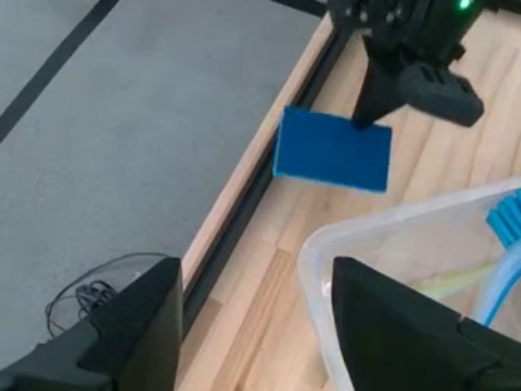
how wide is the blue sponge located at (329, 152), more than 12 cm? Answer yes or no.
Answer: No.
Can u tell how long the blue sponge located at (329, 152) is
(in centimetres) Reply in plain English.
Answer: 10.4 cm, roughly.
